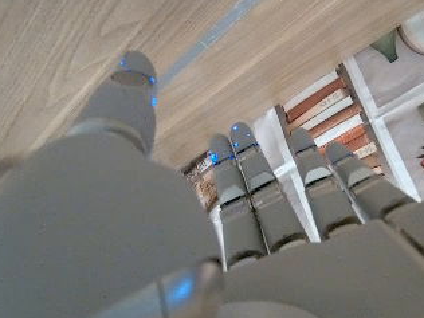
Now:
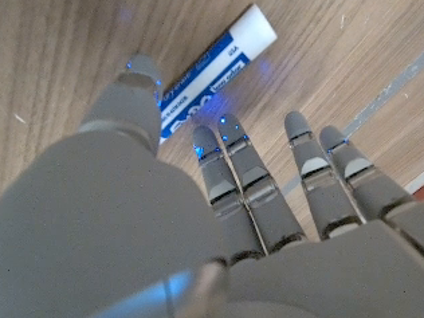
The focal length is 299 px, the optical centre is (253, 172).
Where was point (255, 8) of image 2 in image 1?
out of view
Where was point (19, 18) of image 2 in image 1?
out of view
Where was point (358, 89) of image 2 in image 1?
out of view
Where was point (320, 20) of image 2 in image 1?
out of view
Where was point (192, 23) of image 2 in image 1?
out of view
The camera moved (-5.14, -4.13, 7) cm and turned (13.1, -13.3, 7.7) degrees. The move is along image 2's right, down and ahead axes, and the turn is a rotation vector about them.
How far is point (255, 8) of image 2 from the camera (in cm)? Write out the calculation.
Match in image 1: out of view, so can't triangulate
Estimated depth ≈ 14.7 cm
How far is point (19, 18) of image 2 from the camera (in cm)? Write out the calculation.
Match in image 1: out of view, so can't triangulate
Estimated depth ≈ 11.7 cm
